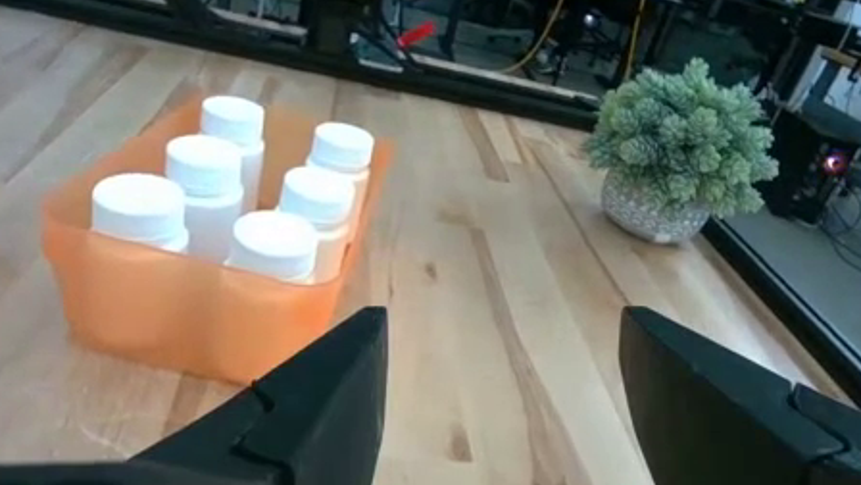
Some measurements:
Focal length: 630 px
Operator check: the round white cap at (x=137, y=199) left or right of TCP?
It's left for the round white cap at (x=137, y=199).
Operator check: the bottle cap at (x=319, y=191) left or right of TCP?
It's left for the bottle cap at (x=319, y=191).
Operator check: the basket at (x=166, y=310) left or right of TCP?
It's left for the basket at (x=166, y=310).
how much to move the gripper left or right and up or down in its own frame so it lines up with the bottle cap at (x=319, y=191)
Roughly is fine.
It's 8 cm to the left and 3 cm down in the gripper's frame.
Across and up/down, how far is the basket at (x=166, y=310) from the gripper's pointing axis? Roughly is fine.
The in-plane displacement from the gripper axis to the basket at (x=166, y=310) amounts to 13 cm to the left and 6 cm down.
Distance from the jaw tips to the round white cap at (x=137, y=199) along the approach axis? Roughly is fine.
Approx. 16 cm.
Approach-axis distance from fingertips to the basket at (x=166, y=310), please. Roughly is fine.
13 cm from the fingertips.
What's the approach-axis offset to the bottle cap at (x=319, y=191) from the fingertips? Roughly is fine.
20 cm along the approach axis.
